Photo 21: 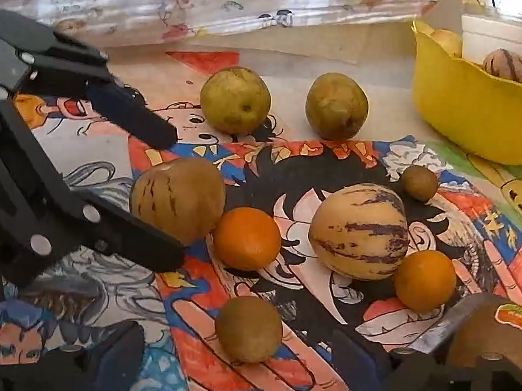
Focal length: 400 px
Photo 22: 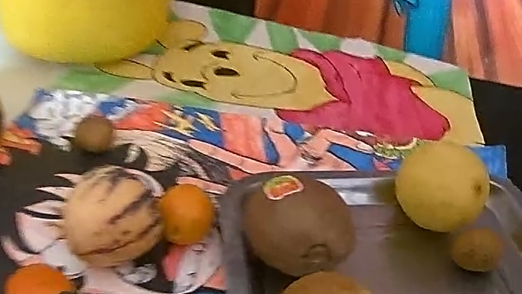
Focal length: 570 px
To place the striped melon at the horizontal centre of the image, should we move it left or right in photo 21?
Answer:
left
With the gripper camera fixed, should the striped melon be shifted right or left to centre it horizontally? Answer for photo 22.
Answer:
right
